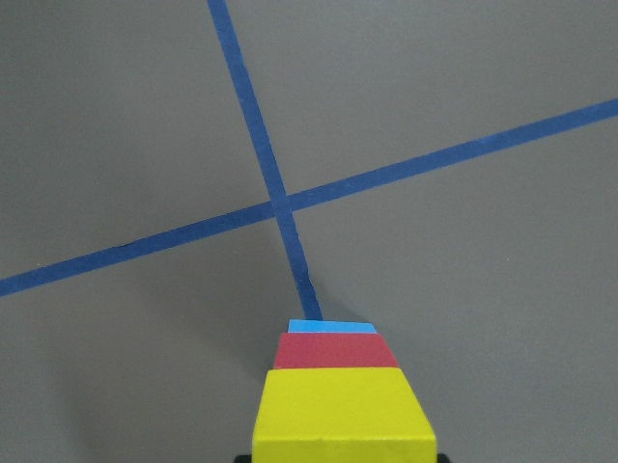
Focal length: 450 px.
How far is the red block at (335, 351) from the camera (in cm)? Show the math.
Actual size ~ 5.1 cm
Endpoints: (277, 351), (391, 351)
Size in the image = 391 - 277 = 114 px
Depth = focal length * actual size / size in the image = 450 * 5.1 / 114 = 20.1 cm
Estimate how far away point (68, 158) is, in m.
0.263
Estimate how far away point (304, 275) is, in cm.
26.9
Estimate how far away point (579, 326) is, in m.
0.272
